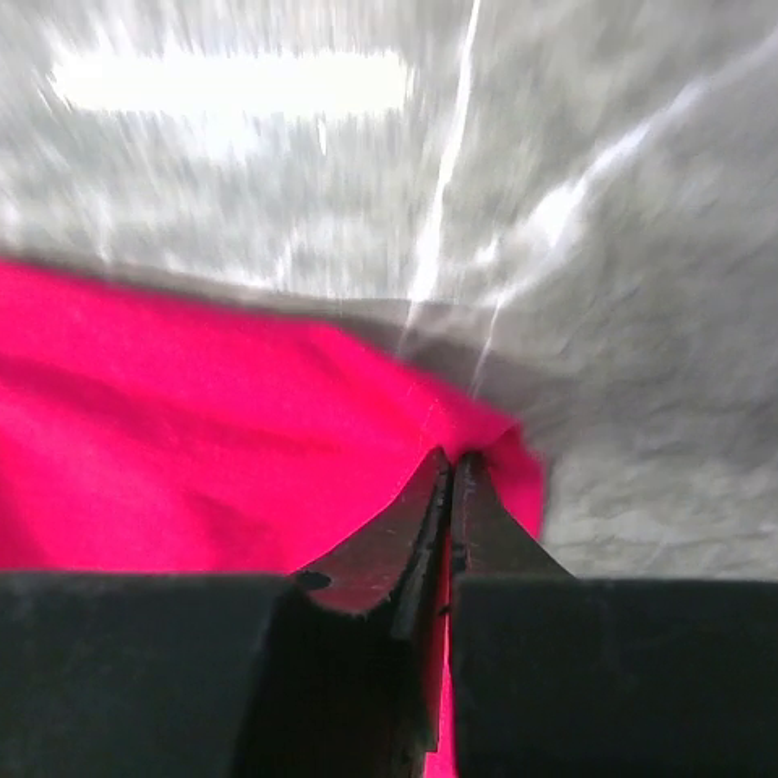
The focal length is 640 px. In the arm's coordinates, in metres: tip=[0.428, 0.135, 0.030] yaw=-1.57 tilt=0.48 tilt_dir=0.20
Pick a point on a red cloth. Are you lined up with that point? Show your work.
Red cloth: pixel (192, 440)
Where the gripper would land: (461, 444)
Error right in the image ≈ -0.076 m
Error up in the image ≈ -0.007 m
Image right, in the arm's axes = (cos(yaw), sin(yaw)) = (cos(-1.57), sin(-1.57)) = (0.001, -1.000)
Image up, in the arm's axes = (-sin(yaw), cos(yaw)) = (1.000, 0.001)
Move = error right · image right + error up · image up = -0.076 · (0.001, -1.000) + (-0.007) · (1.000, 0.001) = (-0.007, 0.076) m
Goal = tip + move = (0.428, 0.135) + (-0.007, 0.076) = (0.421, 0.211) m
Distance to move = √((-0.007)² + 0.076²) = 0.076 m
Lined up (within 0.02 m)? 0.076 ≥ 0.02, so no
